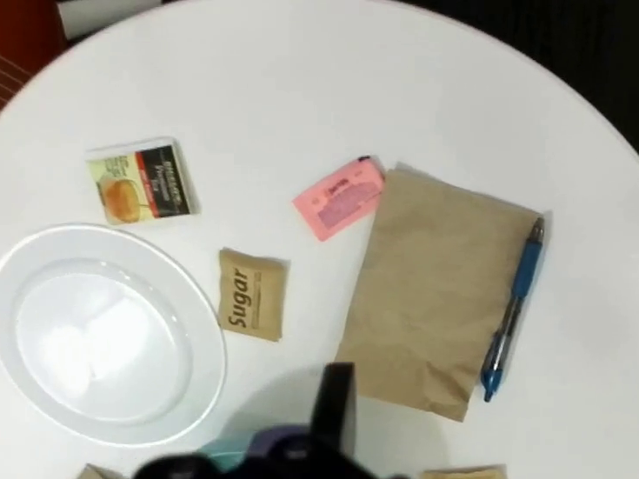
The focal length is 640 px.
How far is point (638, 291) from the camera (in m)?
0.433
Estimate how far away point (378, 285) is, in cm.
43.3
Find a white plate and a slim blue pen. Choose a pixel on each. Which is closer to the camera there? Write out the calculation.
White plate: at (105, 333), depth ≈ 47.4 cm
Slim blue pen: at (529, 255), depth ≈ 41.3 cm
Compare the depths: 41.3 < 47.4
Answer: slim blue pen
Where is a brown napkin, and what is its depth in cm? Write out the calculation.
Pixel: (449, 233)
Opposite edges: (394, 403), (464, 190)
Size in the image = √((464 - 394)² + (403 - 190)²) = 224 px
Real size ≈ 15.6 cm
Depth = focal length · real size / size in the image = 640 · 15.6 / 224 = 44.6 cm
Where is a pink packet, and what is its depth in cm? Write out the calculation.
Pixel: (336, 201)
Opposite edges: (306, 220), (380, 174)
Size in the image = √((380 - 306)² + (220 - 174)²) = 87 px
Real size ≈ 5.9 cm
Depth = focal length · real size / size in the image = 640 · 5.9 / 87 = 43.4 cm
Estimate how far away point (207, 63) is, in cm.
39.6
